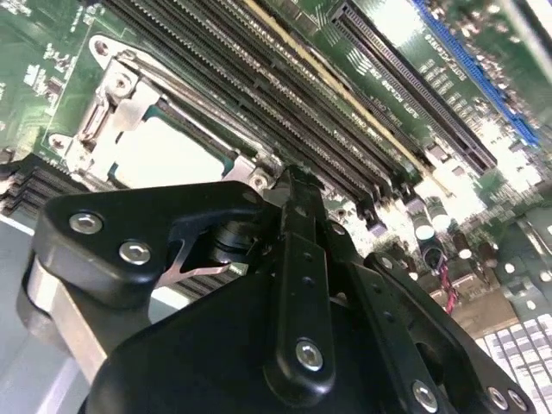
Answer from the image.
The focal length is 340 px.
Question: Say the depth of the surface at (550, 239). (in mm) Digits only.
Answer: 148

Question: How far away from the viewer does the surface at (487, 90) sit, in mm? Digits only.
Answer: 125

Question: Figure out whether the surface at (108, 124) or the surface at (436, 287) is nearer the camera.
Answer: surface at (108, 124)

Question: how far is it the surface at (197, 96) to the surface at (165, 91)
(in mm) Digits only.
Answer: 13

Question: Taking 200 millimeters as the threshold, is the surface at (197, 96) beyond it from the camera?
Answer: no

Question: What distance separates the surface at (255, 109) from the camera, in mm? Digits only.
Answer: 140

